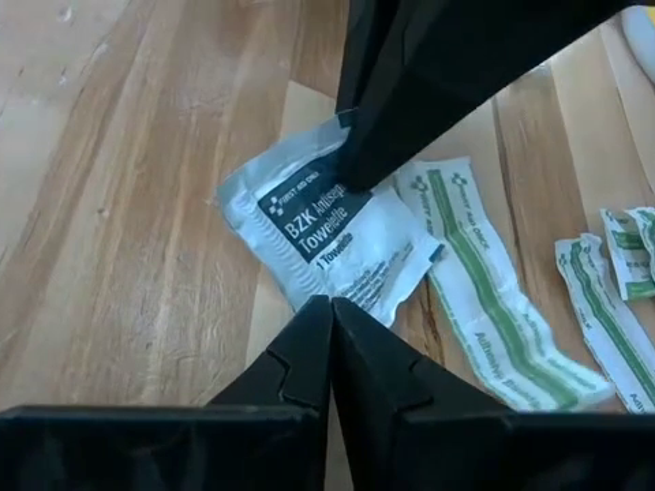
1. From the camera, how far is the dark label at (328, 239)? Tell me briefly.
Around 11.7 centimeters.
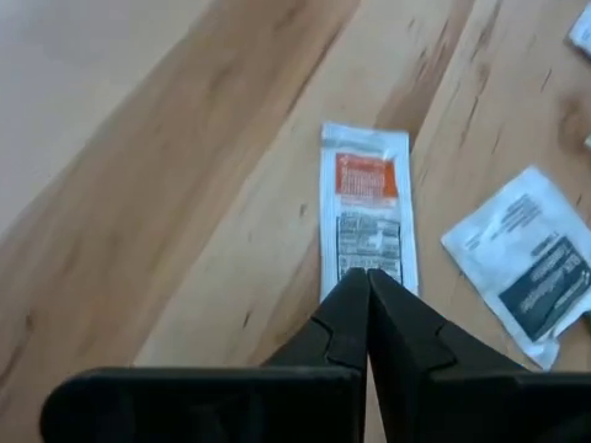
2. From the camera, how far is the orange panel at (365, 175)? Tell me briefly.
Around 13.2 centimeters.
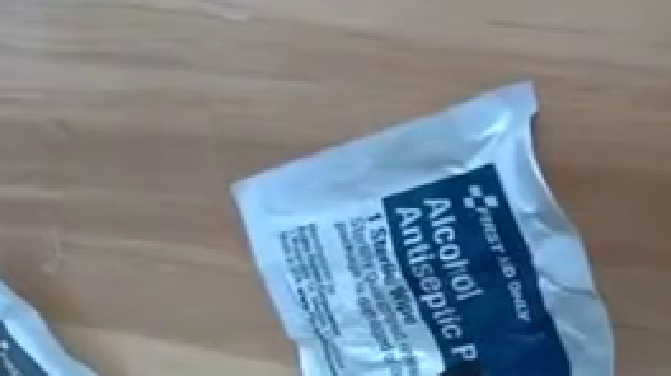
3. From the camera, how far is the white-and-blue alcohol packet at (438, 288)? Tell me briefly.
Around 11.0 centimeters.
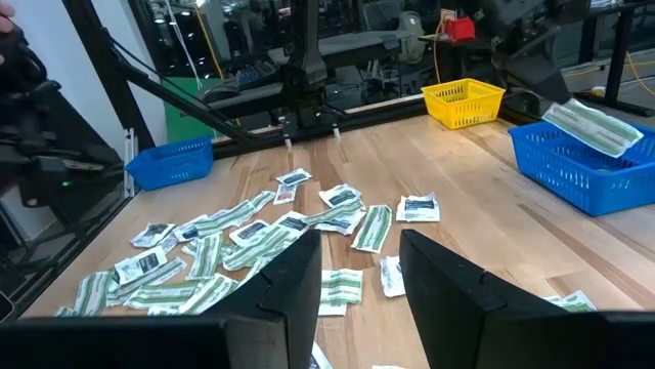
4. From the camera, how far is the square white packets at (419, 208)? Tell me briefly.
Around 40.7 centimeters.
